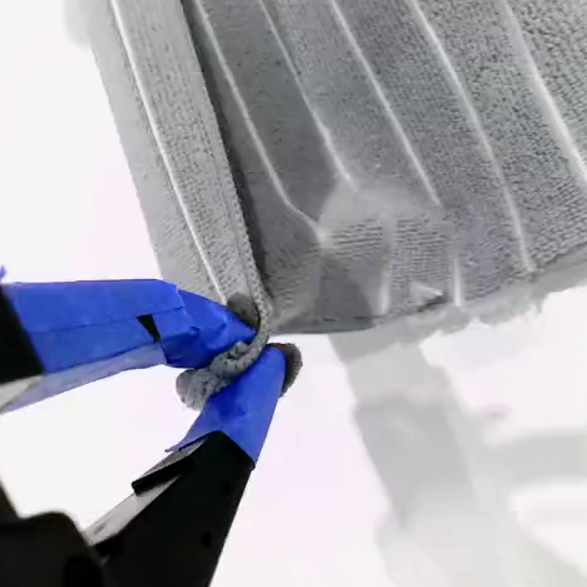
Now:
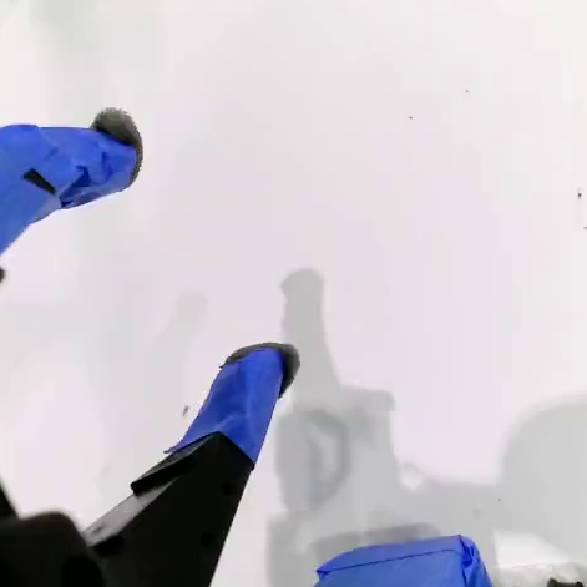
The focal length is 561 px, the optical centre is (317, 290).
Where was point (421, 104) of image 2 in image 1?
out of view
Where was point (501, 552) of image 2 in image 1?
out of view
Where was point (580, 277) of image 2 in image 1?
out of view
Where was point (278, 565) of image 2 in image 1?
out of view
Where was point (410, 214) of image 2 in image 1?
out of view
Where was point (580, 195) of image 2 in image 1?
out of view
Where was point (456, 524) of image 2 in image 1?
out of view
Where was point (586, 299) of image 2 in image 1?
out of view
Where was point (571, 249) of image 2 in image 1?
out of view
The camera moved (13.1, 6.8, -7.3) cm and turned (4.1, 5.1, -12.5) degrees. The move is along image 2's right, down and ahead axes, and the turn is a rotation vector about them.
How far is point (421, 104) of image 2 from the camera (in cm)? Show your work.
Same point in image 1: out of view, so can't triangulate
Estimated depth ≈ 19.9 cm
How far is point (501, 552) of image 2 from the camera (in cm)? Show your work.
Same point in image 1: out of view, so can't triangulate
Estimated depth ≈ 18.2 cm
